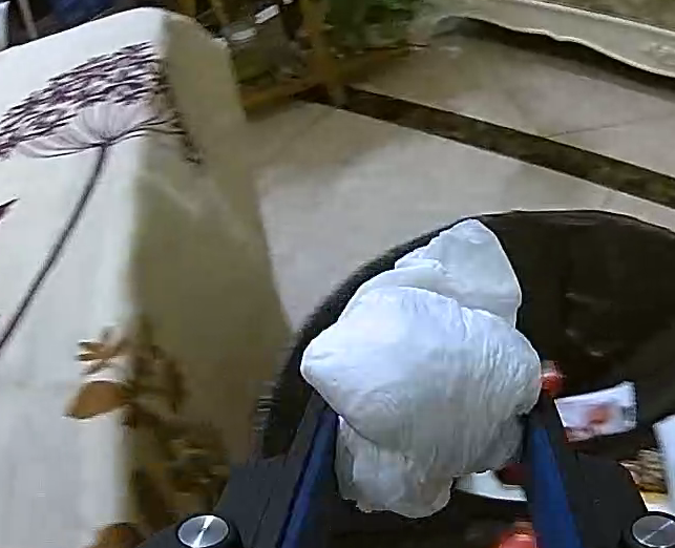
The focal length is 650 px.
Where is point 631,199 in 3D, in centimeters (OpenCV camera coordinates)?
(55.3, -14.0, 113.1)

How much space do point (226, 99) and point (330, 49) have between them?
0.981 meters

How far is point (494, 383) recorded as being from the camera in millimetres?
102

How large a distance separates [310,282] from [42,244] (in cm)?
84.2

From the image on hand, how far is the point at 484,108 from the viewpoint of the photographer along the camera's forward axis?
54.89 inches

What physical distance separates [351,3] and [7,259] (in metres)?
1.262

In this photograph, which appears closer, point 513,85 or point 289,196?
point 289,196

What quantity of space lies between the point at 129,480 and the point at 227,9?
136.7cm

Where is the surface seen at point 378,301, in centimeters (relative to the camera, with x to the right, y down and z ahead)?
(0.7, 0.5, 11.1)

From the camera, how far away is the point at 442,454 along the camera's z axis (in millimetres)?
102

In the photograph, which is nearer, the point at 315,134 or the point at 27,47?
the point at 27,47

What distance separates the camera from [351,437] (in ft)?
0.347

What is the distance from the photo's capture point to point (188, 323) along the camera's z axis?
10.95 inches

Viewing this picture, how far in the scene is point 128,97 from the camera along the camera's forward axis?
339 mm

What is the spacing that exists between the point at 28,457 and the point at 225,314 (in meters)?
0.153

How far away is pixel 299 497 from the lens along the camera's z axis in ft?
0.298

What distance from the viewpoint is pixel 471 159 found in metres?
1.275

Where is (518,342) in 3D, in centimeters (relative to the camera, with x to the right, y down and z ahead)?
(3.0, 1.2, 10.6)

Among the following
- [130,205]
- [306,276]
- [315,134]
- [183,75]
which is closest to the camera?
[130,205]

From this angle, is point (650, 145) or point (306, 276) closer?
point (306, 276)

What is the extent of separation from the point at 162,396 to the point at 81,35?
0.323m

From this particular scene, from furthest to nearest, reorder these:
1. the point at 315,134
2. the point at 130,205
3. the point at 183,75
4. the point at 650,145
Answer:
1. the point at 315,134
2. the point at 650,145
3. the point at 183,75
4. the point at 130,205

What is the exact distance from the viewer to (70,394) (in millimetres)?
199
